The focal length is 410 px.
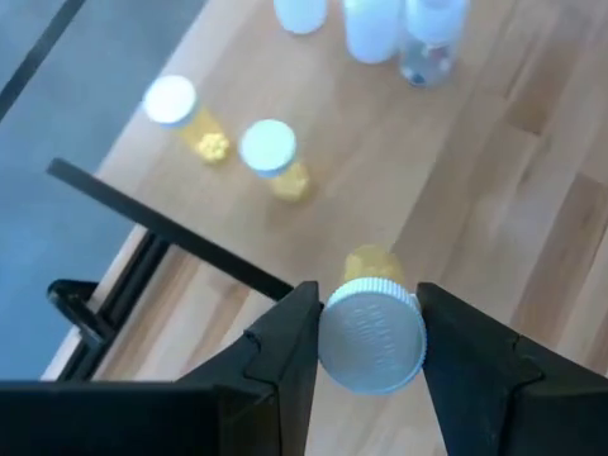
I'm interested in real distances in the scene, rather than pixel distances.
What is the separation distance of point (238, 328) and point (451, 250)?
0.212m

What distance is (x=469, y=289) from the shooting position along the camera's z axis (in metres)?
0.362

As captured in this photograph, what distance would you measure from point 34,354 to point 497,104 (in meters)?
1.490

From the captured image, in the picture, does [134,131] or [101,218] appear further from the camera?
[101,218]

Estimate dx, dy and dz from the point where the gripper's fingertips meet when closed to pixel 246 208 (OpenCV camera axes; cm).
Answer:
(-5.4, -3.2, 15.0)

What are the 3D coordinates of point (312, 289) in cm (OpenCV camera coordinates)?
(0.2, 1.5, 9.9)

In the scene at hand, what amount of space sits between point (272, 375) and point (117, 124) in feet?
5.227

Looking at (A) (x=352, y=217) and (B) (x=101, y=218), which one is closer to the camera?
(A) (x=352, y=217)

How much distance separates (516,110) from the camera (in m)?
0.391

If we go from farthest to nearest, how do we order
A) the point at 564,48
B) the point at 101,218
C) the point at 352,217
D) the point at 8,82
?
1. the point at 8,82
2. the point at 101,218
3. the point at 564,48
4. the point at 352,217

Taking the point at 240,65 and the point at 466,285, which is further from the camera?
the point at 466,285

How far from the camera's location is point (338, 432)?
35.5cm

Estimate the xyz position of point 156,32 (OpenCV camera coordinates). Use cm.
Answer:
(-53.3, -71.2, 153.5)

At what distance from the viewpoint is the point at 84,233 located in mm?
1399

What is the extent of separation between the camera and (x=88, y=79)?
154.4cm

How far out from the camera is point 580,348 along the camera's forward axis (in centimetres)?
33.4

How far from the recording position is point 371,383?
0.090 meters

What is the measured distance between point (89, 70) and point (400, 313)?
1770mm

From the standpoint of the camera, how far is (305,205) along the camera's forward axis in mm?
251

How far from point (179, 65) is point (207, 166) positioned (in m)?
0.080

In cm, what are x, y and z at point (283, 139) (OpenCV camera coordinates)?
(-1.0, -4.2, 19.6)

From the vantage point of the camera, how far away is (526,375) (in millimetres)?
58

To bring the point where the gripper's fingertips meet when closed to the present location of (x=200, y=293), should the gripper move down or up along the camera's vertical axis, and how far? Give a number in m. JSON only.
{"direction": "down", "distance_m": 0.043}

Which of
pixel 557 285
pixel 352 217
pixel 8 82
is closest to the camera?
pixel 352 217

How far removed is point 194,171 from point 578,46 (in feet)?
1.310

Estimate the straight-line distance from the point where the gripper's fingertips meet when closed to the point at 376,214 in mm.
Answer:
139

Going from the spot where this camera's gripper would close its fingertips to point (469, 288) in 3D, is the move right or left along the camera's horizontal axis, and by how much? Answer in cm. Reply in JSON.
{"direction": "right", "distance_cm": 13.2}
